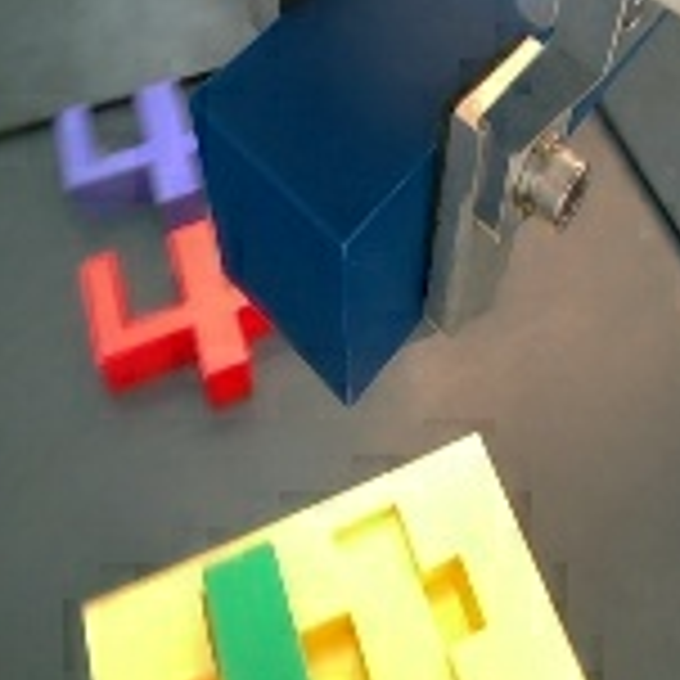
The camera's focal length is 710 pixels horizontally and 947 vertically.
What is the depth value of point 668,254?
551mm
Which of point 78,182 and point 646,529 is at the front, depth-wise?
Point 646,529
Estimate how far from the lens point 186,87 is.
624mm
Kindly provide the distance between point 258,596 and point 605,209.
385mm
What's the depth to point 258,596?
339mm
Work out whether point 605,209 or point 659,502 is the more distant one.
Point 605,209
